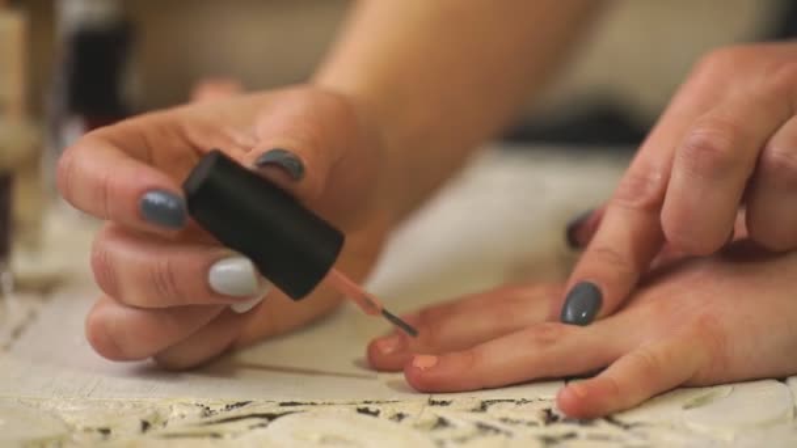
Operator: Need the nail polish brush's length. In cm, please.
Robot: 6.3 centimeters.
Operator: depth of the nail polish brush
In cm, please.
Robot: 31.9 centimeters.
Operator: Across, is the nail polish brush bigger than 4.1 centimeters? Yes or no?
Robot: No.
